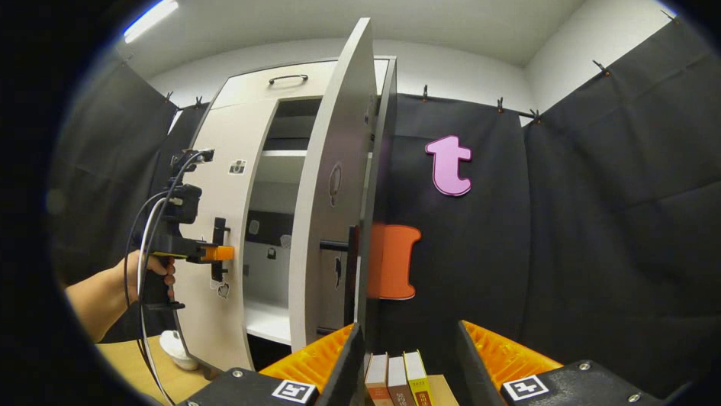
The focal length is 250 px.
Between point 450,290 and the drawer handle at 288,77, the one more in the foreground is the drawer handle at 288,77.
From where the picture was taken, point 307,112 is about 54 centimetres away.
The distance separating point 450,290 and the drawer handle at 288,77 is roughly 81 centimetres.
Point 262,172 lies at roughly 57 centimetres from the camera.
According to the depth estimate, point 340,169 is 23 centimetres from the camera.
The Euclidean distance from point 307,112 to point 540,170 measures 86 centimetres.
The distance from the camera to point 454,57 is 171 centimetres.
